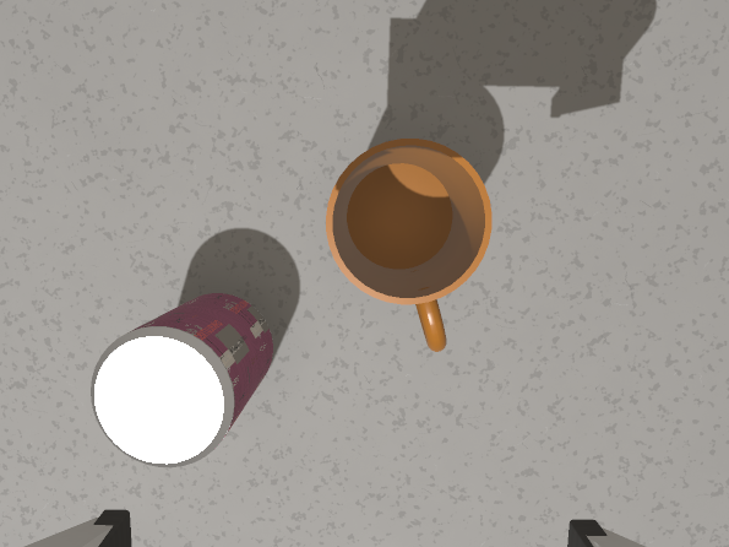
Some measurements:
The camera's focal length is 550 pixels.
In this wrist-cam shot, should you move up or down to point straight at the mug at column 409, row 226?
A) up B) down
A) up
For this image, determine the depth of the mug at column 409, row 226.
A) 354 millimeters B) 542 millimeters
A) 354 millimeters
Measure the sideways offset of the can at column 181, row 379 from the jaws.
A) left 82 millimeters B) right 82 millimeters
A) left 82 millimeters
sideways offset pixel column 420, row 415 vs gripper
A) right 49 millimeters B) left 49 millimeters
A) right 49 millimeters
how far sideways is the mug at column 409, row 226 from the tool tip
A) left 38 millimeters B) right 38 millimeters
B) right 38 millimeters
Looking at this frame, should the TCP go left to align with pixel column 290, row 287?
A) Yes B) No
A) Yes
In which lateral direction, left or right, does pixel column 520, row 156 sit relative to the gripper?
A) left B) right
B) right
